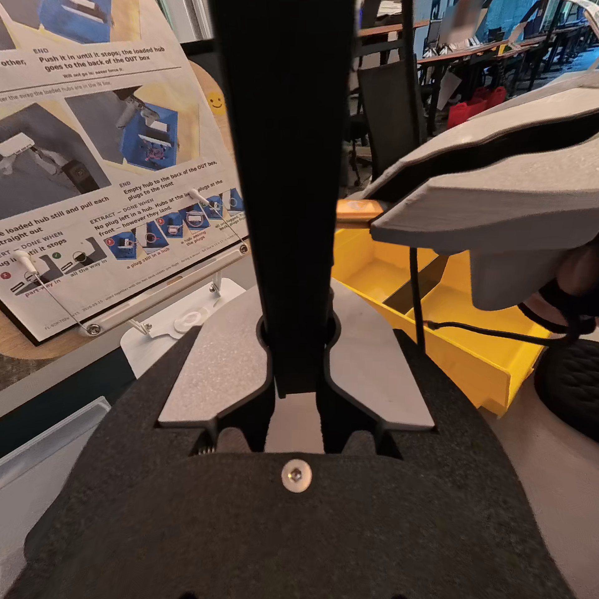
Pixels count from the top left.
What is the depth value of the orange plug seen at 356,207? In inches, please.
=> 3.5 inches
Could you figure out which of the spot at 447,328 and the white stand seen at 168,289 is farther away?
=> the spot at 447,328
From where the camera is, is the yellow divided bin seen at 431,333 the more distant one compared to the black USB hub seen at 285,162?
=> yep
